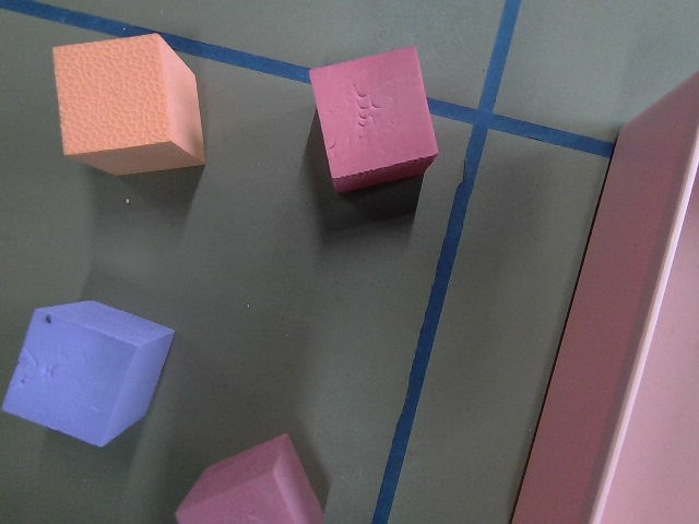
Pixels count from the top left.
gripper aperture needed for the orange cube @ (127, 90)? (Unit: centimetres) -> 8.0 cm.
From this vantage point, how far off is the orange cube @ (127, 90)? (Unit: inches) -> 10.9 in.
